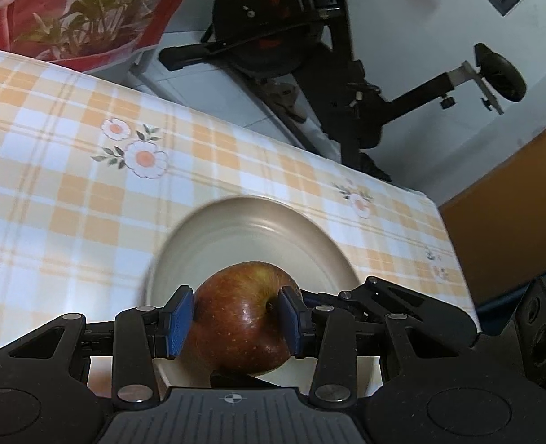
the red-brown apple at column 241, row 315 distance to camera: 14.6 centimeters.
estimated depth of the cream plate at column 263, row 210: 27.3 centimeters.
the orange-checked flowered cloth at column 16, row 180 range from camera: 17.9 centimeters.
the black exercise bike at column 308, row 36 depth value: 102.8 centimeters.
